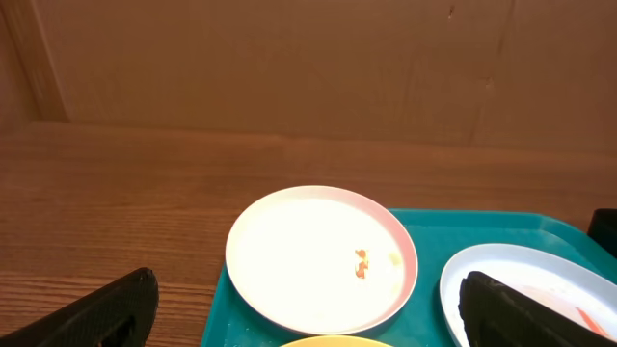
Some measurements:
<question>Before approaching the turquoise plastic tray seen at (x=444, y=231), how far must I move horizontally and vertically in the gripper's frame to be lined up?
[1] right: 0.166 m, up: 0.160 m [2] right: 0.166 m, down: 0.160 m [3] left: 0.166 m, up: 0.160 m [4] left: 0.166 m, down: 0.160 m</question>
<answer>2</answer>
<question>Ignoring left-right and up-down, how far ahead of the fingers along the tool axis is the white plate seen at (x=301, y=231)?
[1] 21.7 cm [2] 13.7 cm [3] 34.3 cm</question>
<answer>1</answer>
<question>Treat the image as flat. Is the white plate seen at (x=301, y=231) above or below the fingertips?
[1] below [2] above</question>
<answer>2</answer>
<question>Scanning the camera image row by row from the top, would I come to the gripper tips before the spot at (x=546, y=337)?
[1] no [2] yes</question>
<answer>2</answer>
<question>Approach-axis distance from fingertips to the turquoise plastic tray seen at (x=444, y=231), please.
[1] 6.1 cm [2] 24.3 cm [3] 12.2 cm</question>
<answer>2</answer>
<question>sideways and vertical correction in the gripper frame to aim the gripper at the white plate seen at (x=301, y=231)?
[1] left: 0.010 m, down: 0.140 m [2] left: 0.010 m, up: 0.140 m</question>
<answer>1</answer>
